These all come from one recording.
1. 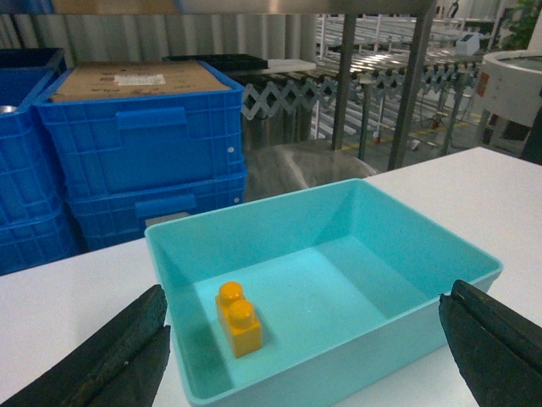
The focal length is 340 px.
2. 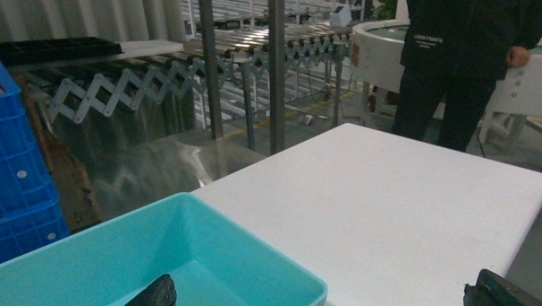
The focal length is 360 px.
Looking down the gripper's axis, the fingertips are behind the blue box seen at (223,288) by 9.9 inches.
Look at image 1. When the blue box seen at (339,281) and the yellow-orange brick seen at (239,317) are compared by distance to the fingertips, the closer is the yellow-orange brick.
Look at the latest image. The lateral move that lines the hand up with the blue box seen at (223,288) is 3.7 inches to the left.
